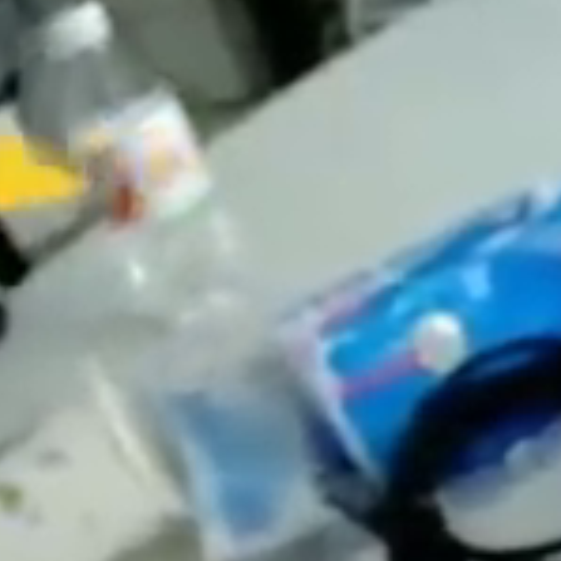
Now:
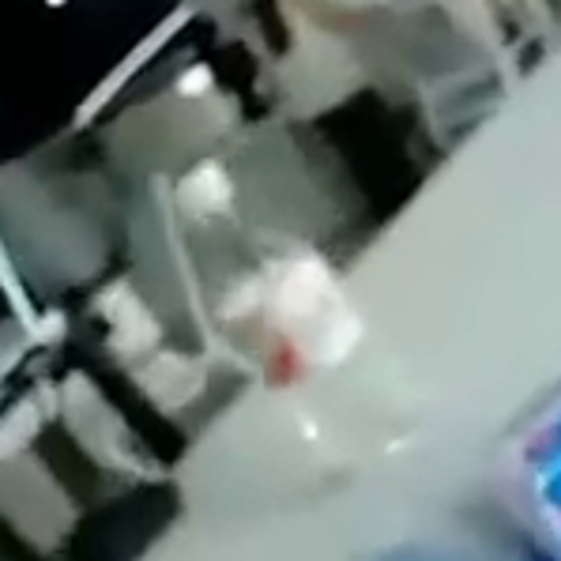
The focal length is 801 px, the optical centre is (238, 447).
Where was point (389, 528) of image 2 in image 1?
[189, 374]
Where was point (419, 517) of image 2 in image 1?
[217, 367]
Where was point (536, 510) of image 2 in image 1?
[316, 376]
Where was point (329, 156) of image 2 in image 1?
[243, 25]
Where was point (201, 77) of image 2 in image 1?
out of view
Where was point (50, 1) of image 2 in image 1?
out of view
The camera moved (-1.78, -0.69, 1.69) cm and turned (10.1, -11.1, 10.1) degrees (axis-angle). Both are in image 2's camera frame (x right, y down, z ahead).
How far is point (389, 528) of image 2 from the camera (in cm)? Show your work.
Match in image 1: (189, 374)
Lens distortion: small
Corrected for the turn = (189, 374) rotated by (-10.1, 11.1, -10.1) degrees = (345, 511)
Parallax in x = 345 - 389 = -44 px
Pixels from centre = 345 - 238 = 107 px
Depth = (focal length * move right - pixels from centre * move ahead) / parallax = (801 * (-1.78) - 107 * 1.69) / (-44) = (-1425.78 - 180.83) / (-44) = -1606.61 / (-44) = 36.5 cm
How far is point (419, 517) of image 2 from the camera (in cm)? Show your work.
Match in image 1: (217, 367)
Lens distortion: small
Corrected for the turn = (217, 367) rotated by (-10.1, 11.1, -10.1) degrees = (372, 499)
Parallax in x = 372 - 419 = -47 px
Pixels from centre = 372 - 238 = 134 px
Depth = (focal length * move right - pixels from centre * move ahead) / parallax = (801 * (-1.78) - 134 * 1.69) / (-47) = (-1425.78 - 226.46) / (-47) = -1652.24 / (-47) = 35.2 cm
